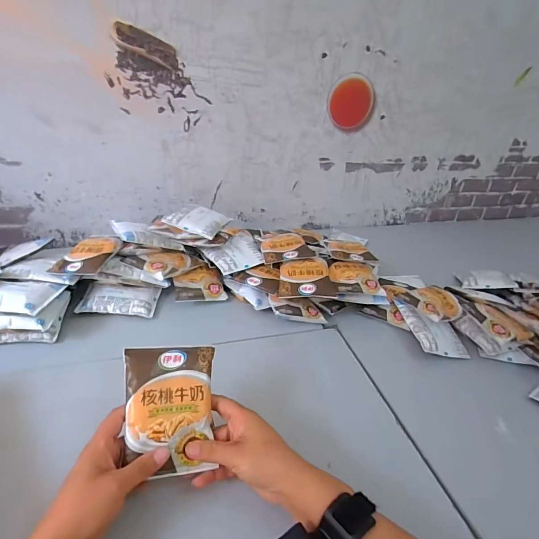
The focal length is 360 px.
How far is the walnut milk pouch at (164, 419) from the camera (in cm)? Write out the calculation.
Edge pixels: (169, 347), (169, 476)
True span ≈ 14.0 cm
Apparent span = 476 - 347 = 129 px
Distance = focal length * true span / apparent span = 360 * 14.0 / 129 = 39.1 cm
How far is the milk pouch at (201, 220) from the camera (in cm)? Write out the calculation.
Edge pixels: (162, 220), (231, 219)
True span ≈ 13.5 cm
Apparent span = sqrt((231 - 162)^2 + (220 - 219)^2) = 69 px
Distance = focal length * true span / apparent span = 360 * 13.5 / 69 = 70.4 cm
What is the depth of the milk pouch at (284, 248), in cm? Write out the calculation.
Edge pixels: (263, 258), (315, 252)
True span ≈ 10.4 cm
Apparent span = sqrt((315 - 263)^2 + (258 - 252)^2) = 52 px
Distance = focal length * true span / apparent span = 360 * 10.4 / 52 = 72.0 cm
